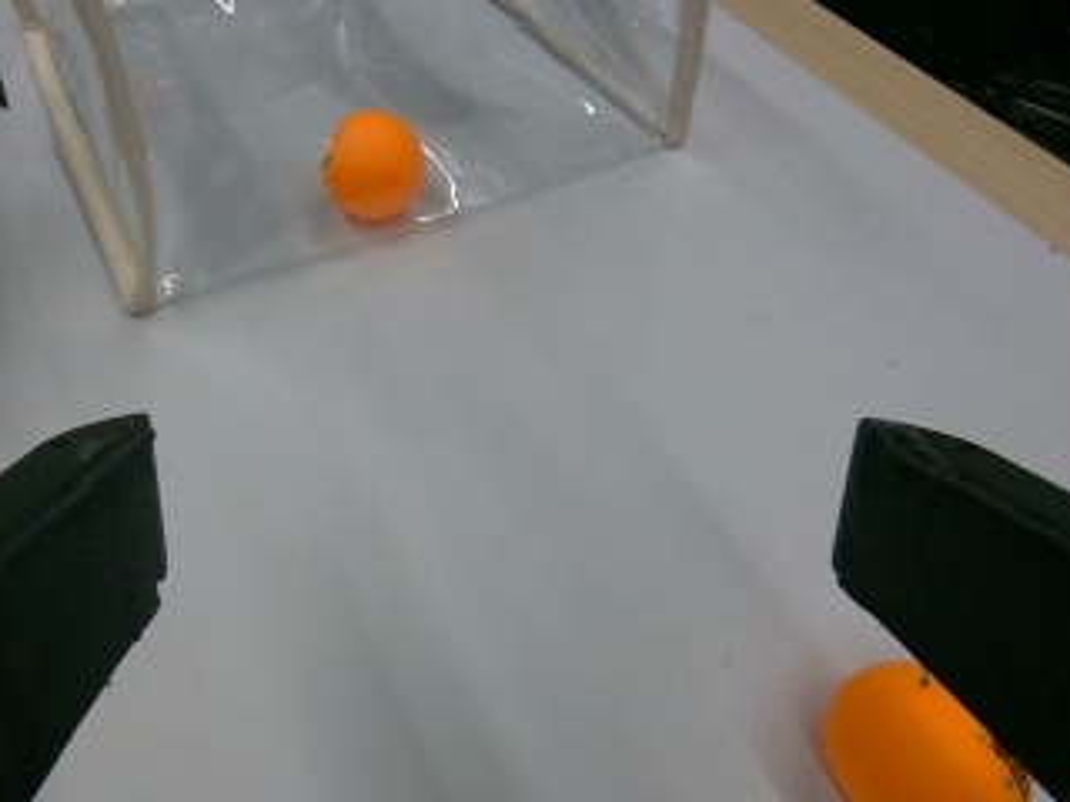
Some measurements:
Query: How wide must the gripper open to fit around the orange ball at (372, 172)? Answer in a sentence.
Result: The real-world width of the orange ball at (372, 172) is close to 3.7 centimeters.
